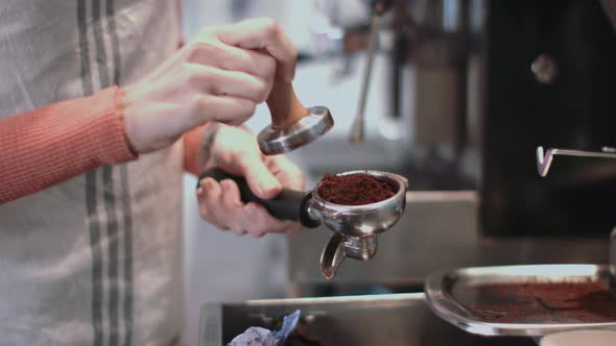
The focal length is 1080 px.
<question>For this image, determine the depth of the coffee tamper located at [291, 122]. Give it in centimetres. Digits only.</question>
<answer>77.5</answer>
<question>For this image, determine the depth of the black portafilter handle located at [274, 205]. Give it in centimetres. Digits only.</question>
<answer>84.2</answer>
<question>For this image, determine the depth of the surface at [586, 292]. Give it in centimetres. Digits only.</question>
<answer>87.1</answer>
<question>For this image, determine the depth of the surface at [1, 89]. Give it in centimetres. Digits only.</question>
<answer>84.1</answer>
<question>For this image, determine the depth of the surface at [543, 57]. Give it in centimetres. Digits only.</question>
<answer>116.5</answer>
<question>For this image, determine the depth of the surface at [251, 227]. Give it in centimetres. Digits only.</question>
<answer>86.7</answer>
